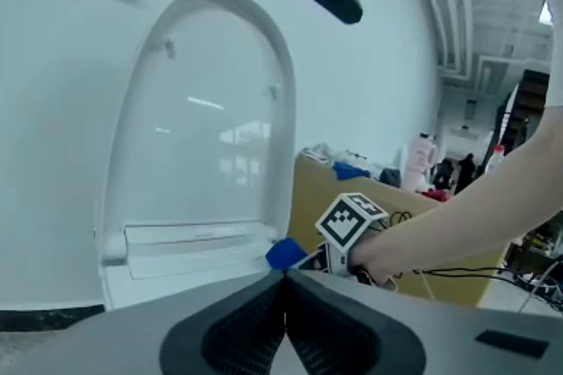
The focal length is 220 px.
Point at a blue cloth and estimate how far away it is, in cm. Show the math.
Position in the image: (287, 254)
Edges: (268, 265), (299, 245)
Apparent span = sqrt((299 - 268)^2 + (265 - 245)^2) = 37 px
Physical span ≈ 7.1 cm
Distance = focal length * physical span / apparent span = 220 * 7.1 / 37 = 42.2 cm
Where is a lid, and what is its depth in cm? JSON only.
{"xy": [204, 126], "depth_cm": 40.3}
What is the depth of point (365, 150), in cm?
139.9
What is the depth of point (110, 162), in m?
0.26
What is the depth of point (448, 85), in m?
3.32
